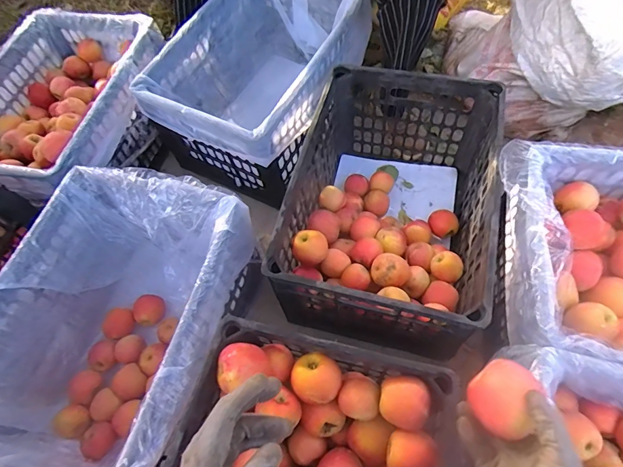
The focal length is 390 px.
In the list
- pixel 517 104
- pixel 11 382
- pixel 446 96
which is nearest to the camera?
pixel 11 382

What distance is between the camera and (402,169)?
99.6cm

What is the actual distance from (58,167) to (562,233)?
91.1cm

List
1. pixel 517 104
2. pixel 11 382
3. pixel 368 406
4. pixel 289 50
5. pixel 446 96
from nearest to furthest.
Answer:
pixel 368 406, pixel 11 382, pixel 446 96, pixel 517 104, pixel 289 50

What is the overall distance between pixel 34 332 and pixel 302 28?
971mm

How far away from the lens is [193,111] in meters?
0.792

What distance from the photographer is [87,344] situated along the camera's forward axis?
2.649ft

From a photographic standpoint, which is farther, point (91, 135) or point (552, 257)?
point (91, 135)

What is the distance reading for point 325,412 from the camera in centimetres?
56.7

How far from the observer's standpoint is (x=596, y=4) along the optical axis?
70.1 centimetres

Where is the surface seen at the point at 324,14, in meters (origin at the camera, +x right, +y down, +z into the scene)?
(0.033, -0.575, 1.026)

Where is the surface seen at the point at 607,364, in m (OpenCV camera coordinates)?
(0.381, 0.169, 0.503)

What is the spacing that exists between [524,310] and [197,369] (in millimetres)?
493

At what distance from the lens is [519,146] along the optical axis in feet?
2.205

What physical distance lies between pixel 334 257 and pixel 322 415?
28.3 cm

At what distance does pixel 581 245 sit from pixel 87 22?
1.298 m

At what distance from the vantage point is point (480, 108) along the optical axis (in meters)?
0.792

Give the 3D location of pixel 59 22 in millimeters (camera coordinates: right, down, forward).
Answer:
(-713, -598, 1105)

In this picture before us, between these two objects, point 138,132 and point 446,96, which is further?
point 138,132

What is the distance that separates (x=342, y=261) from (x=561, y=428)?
0.457m

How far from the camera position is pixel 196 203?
2.262 ft

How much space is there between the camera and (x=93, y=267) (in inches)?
31.48

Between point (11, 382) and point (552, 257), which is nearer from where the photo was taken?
point (552, 257)
